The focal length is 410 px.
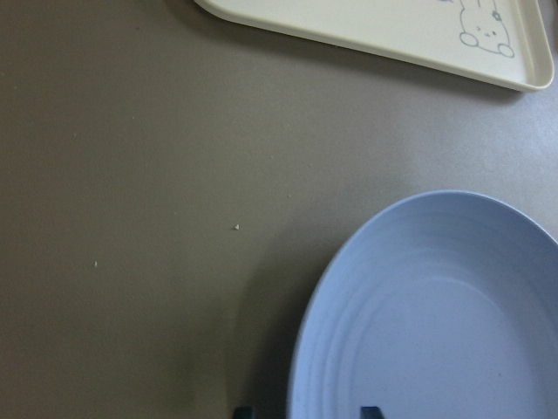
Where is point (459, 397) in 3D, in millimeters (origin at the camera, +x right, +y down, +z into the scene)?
(101, 103, 225)

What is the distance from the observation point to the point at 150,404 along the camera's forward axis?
170 millimetres

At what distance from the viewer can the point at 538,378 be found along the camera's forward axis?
25.1cm

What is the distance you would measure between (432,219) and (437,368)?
83 millimetres

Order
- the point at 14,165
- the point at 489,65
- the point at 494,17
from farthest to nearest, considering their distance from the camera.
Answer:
the point at 494,17, the point at 489,65, the point at 14,165

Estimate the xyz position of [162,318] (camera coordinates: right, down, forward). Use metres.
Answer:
(-0.052, 0.047, 0.181)

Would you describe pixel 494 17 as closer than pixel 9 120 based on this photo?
No

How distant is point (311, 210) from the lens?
22.5 cm

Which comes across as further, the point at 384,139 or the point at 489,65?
the point at 489,65

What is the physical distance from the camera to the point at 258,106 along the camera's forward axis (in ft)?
0.753

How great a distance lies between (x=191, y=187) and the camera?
202 millimetres

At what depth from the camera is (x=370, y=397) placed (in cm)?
20.4

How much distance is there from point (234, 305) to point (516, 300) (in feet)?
0.607

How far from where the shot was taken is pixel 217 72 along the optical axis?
0.738 feet

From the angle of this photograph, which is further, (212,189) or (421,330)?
(421,330)

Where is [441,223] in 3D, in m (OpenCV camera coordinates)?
(0.095, 0.007, 0.239)

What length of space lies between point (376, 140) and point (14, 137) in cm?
19.4

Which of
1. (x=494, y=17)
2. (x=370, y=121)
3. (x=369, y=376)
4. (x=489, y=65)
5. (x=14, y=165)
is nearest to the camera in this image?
(x=14, y=165)

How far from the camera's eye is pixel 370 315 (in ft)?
0.707

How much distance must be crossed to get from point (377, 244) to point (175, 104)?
0.130 m

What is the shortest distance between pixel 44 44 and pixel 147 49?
0.048m

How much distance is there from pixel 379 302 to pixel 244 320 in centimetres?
7.6

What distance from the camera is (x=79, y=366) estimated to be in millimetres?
164
